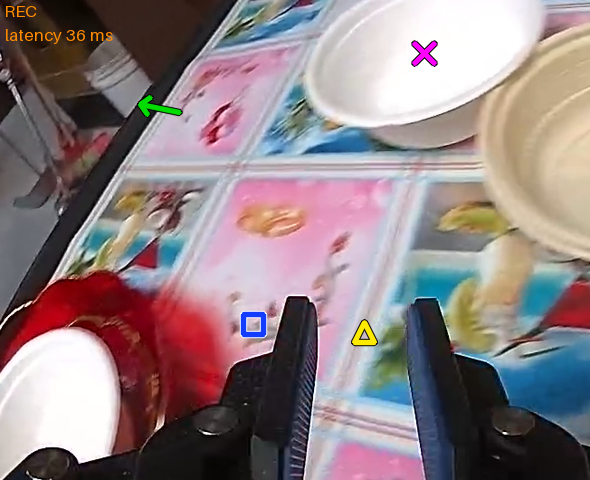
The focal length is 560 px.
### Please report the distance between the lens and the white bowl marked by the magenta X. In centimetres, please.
Approximately 35.9 centimeters

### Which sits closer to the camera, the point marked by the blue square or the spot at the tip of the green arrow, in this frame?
The point marked by the blue square

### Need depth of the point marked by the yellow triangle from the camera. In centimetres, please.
Approximately 27.5 centimeters

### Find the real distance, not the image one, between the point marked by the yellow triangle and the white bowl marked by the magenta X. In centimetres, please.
Approximately 20.1 centimeters

